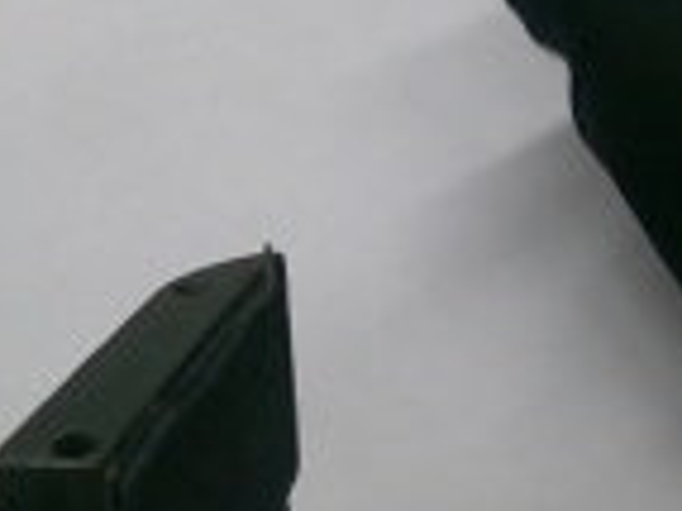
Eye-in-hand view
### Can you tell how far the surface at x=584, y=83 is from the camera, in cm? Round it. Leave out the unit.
18

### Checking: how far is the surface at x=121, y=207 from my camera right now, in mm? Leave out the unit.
250

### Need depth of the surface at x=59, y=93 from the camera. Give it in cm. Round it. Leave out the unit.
28

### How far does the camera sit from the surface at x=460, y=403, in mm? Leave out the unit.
198

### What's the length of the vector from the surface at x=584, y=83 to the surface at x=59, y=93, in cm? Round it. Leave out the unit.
15

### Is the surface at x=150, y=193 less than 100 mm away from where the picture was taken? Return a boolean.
false

